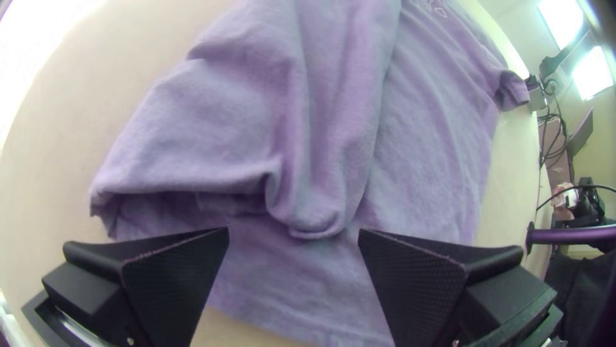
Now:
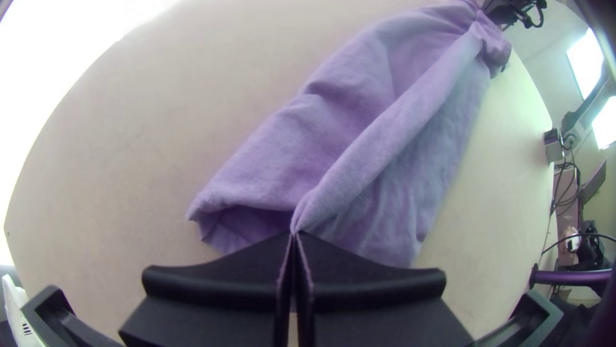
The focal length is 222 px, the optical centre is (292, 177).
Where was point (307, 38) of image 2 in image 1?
[207, 7]
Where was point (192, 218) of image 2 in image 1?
[93, 214]
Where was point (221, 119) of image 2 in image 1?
[117, 110]
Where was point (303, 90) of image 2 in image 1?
[186, 57]
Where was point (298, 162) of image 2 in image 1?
[165, 134]
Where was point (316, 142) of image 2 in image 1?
[188, 108]
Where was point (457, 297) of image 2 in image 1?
hidden
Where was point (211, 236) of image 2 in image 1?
[115, 231]
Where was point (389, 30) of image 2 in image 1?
out of view
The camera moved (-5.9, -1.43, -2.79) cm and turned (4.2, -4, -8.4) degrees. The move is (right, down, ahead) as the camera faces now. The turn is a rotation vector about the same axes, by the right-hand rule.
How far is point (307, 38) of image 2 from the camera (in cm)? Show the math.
In image 1: (207, 7)
Lens distortion: too large to triangulate
Estimated depth ≈ 19.0 cm
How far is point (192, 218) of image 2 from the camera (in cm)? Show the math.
In image 1: (93, 214)
Lens distortion: too large to triangulate
Estimated depth ≈ 13.5 cm
